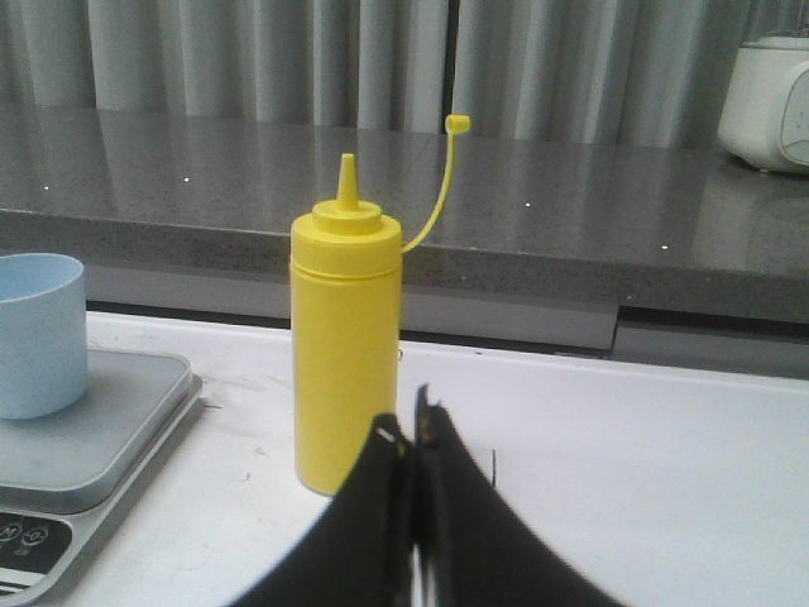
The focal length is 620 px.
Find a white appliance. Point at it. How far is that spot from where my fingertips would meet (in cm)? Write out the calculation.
Where the fingertips would meet: at (416, 459), depth ≈ 11.7 cm
White appliance: at (767, 86), depth ≈ 83.4 cm
Ahead = object depth - fingertip depth = 83.4 - 11.7 = 71.7 cm
Right of the fingertips ≈ 48.5 cm
Down from the fingertips ≈ -30.1 cm
Straight-line distance = √(ahead² + right² + down²) = √(71.7² + 48.5² + (-30.1)²) = 91.6 cm
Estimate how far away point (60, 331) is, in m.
0.36
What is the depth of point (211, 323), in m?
0.60
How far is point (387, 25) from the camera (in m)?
1.07
